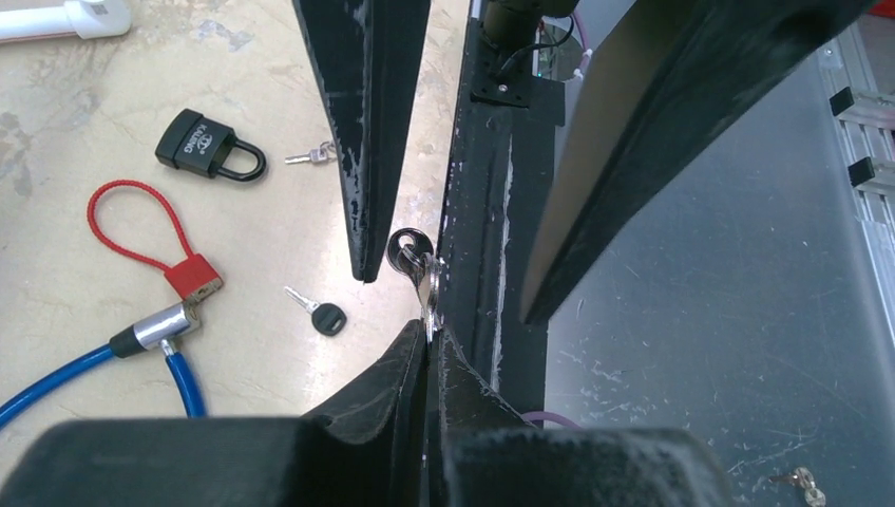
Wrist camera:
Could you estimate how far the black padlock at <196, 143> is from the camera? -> around 41.1 centimeters
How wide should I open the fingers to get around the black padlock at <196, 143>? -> around 5.2 centimeters
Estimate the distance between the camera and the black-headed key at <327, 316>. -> around 39.7 centimeters
